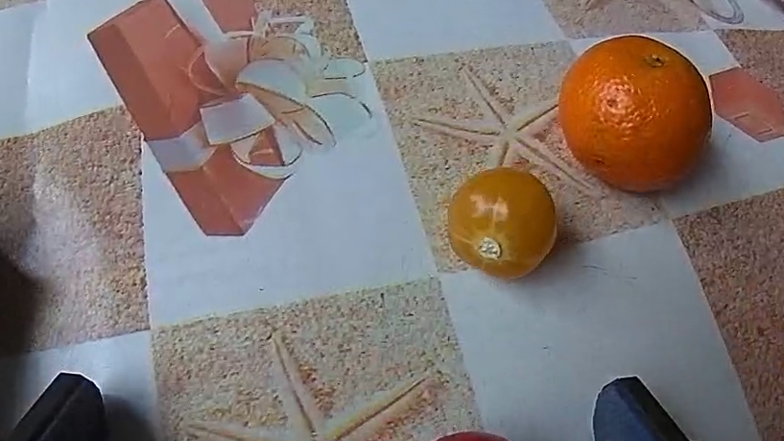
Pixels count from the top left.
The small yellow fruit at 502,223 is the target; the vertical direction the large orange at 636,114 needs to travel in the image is down.
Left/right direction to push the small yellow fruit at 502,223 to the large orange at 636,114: right.
